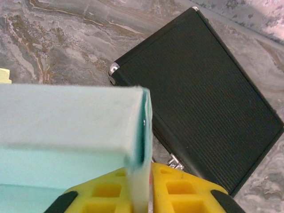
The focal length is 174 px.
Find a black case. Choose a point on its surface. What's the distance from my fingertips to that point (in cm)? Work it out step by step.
Where the fingertips would meet: pixel (144, 172), depth ≈ 9.3 cm
Black case: pixel (199, 84), depth ≈ 29.3 cm
Ahead = object depth - fingertip depth = 29.3 - 9.3 = 20.0 cm
Right of the fingertips ≈ 9.6 cm
Down from the fingertips ≈ -7.2 cm
Distance = √(ahead² + right² + down²) = √(20.0² + 9.6² + (-7.2)²) = 23.3 cm
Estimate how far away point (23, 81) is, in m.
0.285
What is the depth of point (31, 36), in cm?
29.6
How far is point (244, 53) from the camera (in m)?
0.412
